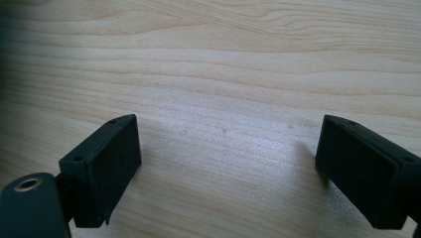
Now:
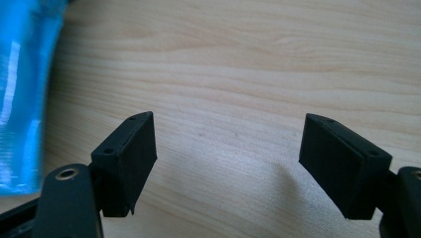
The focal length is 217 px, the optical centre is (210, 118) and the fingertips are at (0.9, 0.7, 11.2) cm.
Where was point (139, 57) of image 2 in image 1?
[103, 42]
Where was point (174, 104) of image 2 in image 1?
[148, 99]
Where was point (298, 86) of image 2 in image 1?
[291, 70]
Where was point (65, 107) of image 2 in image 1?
[13, 110]
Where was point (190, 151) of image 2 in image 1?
[170, 155]
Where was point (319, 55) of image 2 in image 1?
[313, 31]
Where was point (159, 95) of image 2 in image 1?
[130, 88]
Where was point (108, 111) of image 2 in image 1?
[69, 112]
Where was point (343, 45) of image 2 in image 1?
[338, 18]
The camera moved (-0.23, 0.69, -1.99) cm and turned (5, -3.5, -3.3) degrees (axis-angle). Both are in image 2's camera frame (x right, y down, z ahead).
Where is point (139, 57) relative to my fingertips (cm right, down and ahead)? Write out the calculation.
Match in image 1: (103, 42)
Lens distortion: small
With the camera's turn undone = (103, 42) rotated by (-5, 3.5, 3.3) degrees = (125, 59)
Disparity in x = 125 - 139 = -14 px
Pixels from centre = 125 - 210 = -85 px
Depth = (focal length * move right - pixels from centre * move ahead) / disparity = (217 * (-0.23) - (-85) * (-1.99)) / (-14) = (-49.91 - 169.15) / (-14) = -219.06 / (-14) = 15.6 cm
Right of the camera = (x - centre x) * depth / focal length = (139 - 210) * 15.6 / 217 = -5.1 cm
Down from the camera = (y - centre y) * depth / focal length = (57 - 118) * 15.6 / 217 = -4.4 cm
From the fingertips = (right, down, depth) - fingertips = (-5.1, -4.4, 15.6) - (0.9, 0.7, 11.2) = (-6.0, -5.1, 4.4) cm
Between the fingers? no
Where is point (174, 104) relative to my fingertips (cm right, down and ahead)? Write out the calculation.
Match in image 1: (148, 99)
Lens distortion: small
With the camera's turn undone = (148, 99) rotated by (-5, 3.5, 3.3) degrees = (163, 115)
Disparity in x = 163 - 174 = -11 px
Pixels from centre = 163 - 210 = -47 px
Depth = (focal length * move right - pixels from centre * move ahead) / disparity = (217 * (-0.23) - (-47) * (-1.99)) / (-11) = (-49.91 - 93.53) / (-11) = -143.44 / (-11) = 13.0 cm
Right of the camera = (x - centre x) * depth / focal length = (174 - 210) * 13.0 / 217 = -2.2 cm
Down from the camera = (y - centre y) * depth / focal length = (104 - 118) * 13.0 / 217 = -0.8 cm
From the fingertips = (right, down, depth) - fingertips = (-2.2, -0.8, 13.0) - (0.9, 0.7, 11.2) = (-3.1, -1.5, 1.8) cm
Between the fingers? no
